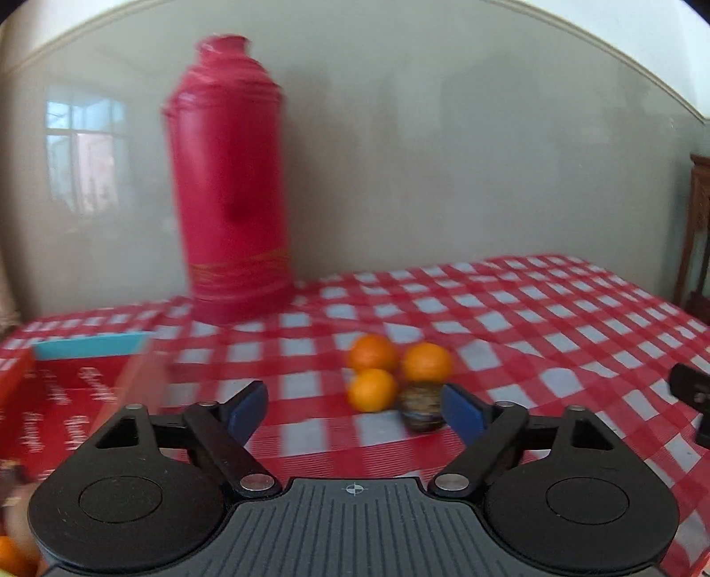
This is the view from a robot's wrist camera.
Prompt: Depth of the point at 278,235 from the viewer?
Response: About 38.5 cm

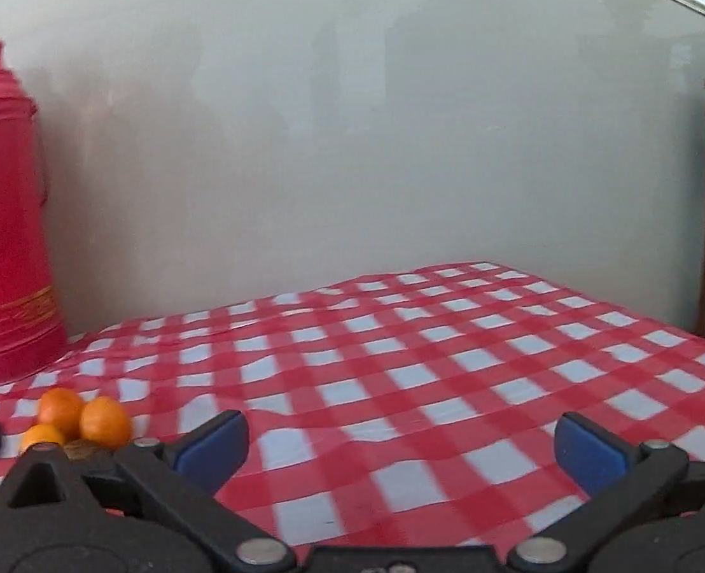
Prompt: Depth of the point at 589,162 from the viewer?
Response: About 71.6 cm

